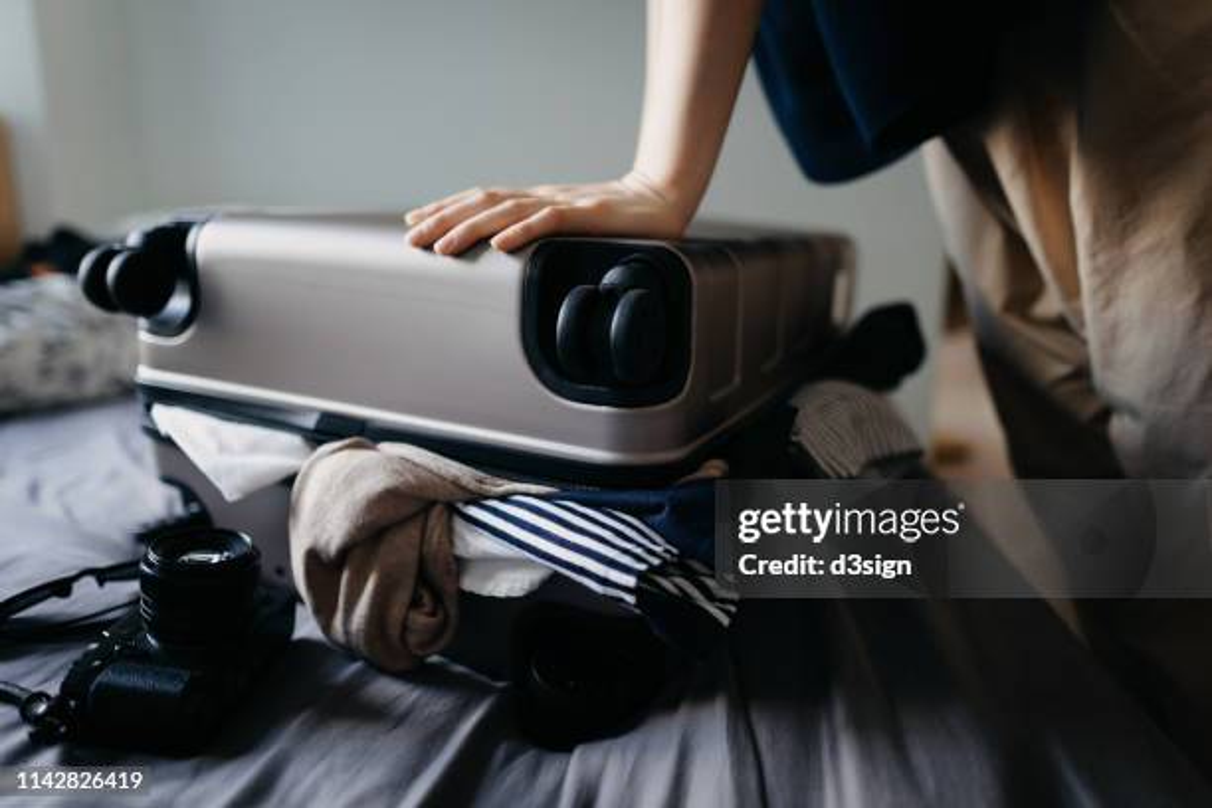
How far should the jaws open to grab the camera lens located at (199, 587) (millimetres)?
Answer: 66 millimetres.
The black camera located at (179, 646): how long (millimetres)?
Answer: 126 millimetres.
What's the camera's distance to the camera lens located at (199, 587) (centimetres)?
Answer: 52.2 centimetres.
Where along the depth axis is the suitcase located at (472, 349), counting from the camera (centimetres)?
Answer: 59.6 centimetres.
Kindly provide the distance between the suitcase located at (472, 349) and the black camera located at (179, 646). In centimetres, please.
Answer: 21.7 centimetres.
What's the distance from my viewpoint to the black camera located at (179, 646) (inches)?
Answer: 20.9 inches.
